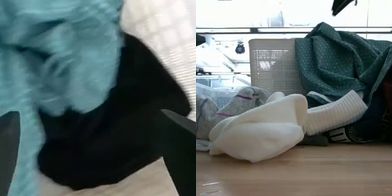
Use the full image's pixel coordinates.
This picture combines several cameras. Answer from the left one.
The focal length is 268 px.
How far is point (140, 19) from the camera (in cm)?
38.8
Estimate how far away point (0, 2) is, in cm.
29.0
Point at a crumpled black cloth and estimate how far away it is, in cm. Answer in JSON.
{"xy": [112, 130], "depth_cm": 33.2}
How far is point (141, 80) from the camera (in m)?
0.351
